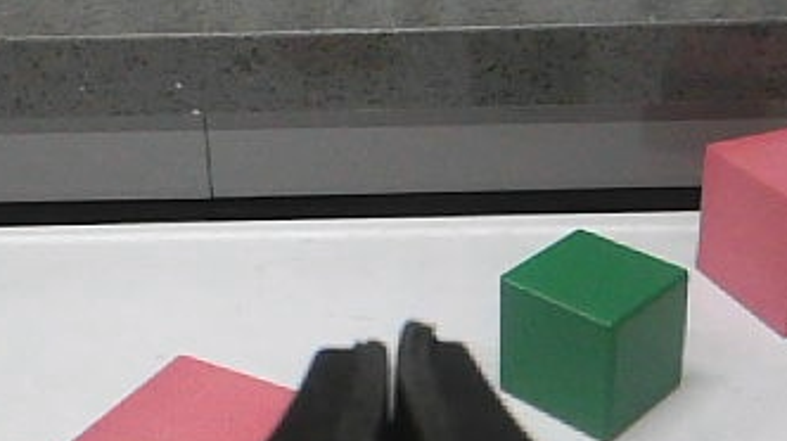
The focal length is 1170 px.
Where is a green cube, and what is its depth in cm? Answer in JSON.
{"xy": [593, 309], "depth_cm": 39.4}
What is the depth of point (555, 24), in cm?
51.9
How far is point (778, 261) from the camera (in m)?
0.455
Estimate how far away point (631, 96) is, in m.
0.534
